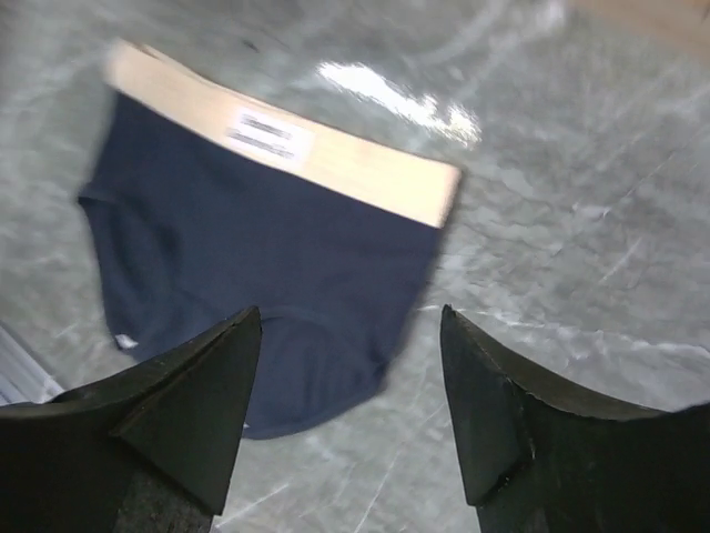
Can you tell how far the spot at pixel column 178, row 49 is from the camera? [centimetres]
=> 31.7 cm
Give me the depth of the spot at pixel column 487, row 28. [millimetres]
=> 234 mm
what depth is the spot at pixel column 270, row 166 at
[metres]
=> 0.297 m
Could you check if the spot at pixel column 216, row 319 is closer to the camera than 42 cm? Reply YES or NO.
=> YES
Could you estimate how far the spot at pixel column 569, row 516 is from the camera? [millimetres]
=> 61 mm
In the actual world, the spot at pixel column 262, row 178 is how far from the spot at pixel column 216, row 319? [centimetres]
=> 11.2 cm
